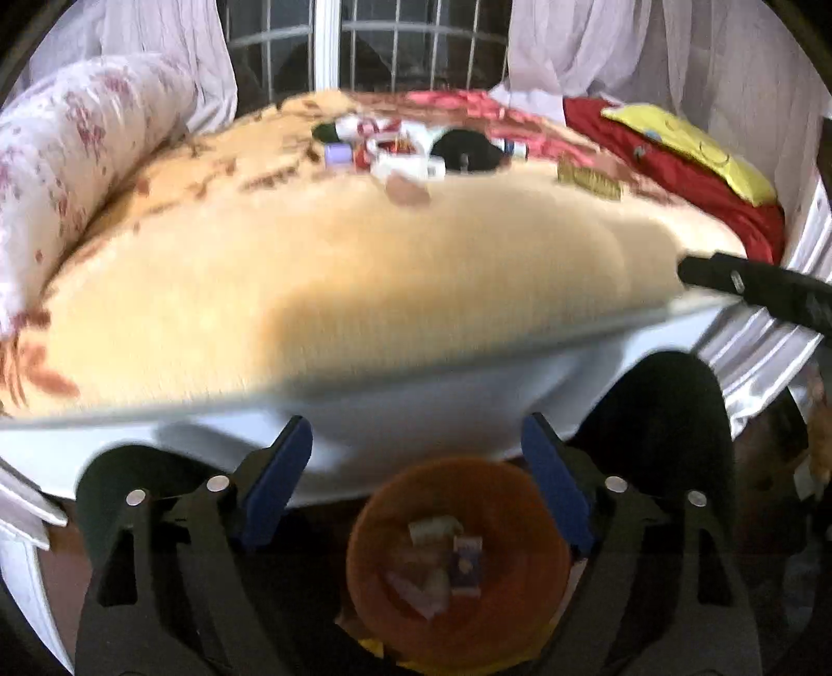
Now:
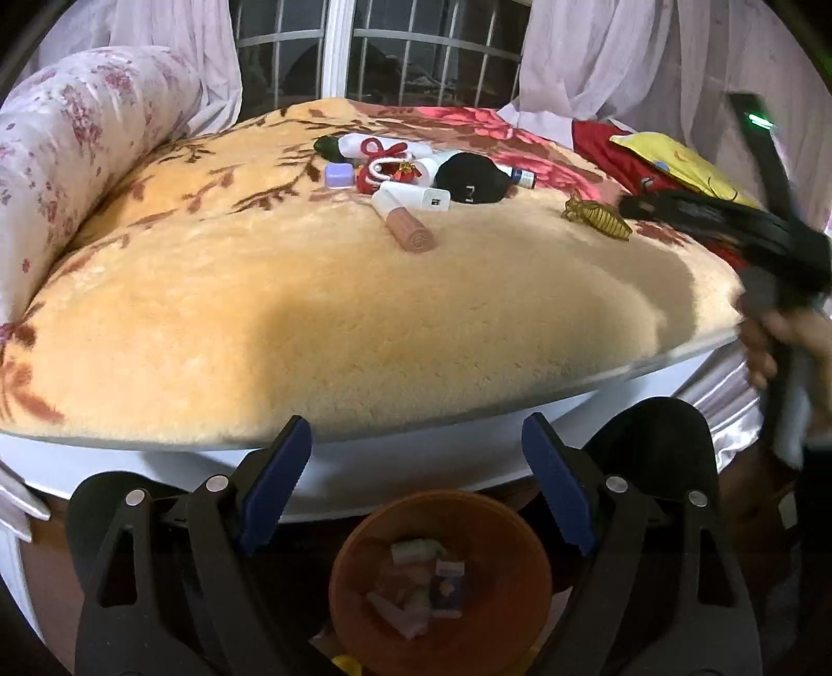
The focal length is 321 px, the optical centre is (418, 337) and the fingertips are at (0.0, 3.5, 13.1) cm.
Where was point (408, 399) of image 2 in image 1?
[413, 344]
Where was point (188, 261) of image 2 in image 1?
[200, 236]
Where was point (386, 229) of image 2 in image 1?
[385, 198]
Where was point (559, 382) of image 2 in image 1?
[561, 330]
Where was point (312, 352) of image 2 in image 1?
[321, 305]
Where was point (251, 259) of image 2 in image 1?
[259, 230]
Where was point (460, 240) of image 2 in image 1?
[455, 202]
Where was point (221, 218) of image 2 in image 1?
[227, 200]
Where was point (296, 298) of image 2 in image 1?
[303, 260]
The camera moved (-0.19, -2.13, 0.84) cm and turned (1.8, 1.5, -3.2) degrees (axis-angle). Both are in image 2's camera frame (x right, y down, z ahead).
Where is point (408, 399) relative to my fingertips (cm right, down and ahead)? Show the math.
In image 1: (413, 344)
Lens distortion: small
Corrected for the turn = (413, 344) rotated by (-1.8, -1.5, 3.2) degrees = (404, 354)
Disparity in y = 354 - 399 = -45 px
Pixels from centre = 354 - 337 = 17 px
Depth = (focal length * move down - pixels from centre * move ahead) / disparity = (321 * (-2.13) - 17 * 0.84) / (-45) = (-683.73 - 14.28) / (-45) = -698.01 / (-45) = 15.5 cm
Right of the camera = (x - centre x) * depth / focal length = (408 - 418) * 15.5 / 321 = -0.5 cm
Down from the camera = (y - centre y) * depth / focal length = (399 - 337) * 15.5 / 321 = 3.0 cm
Offset = (right, down, depth) - fingertips = (-0.5, 3.0, 15.5) - (0.0, 3.5, 13.1) = (-0.5, -0.5, 2.4) cm
Would closing now pinch that exact spot? no
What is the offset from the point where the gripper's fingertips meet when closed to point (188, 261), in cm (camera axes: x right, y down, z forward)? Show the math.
In image 1: (200, 236)
Lens distortion: too large to triangulate
Depth ≈ 15.8 cm
Right of the camera ≈ -14.4 cm
Down from the camera ≈ -4.8 cm
Offset = (right, down, depth) - fingertips = (-14.4, -4.8, 15.8) - (0.0, 3.5, 13.1) = (-14.4, -8.3, 2.7) cm
Would closing now pinch that exact spot? no
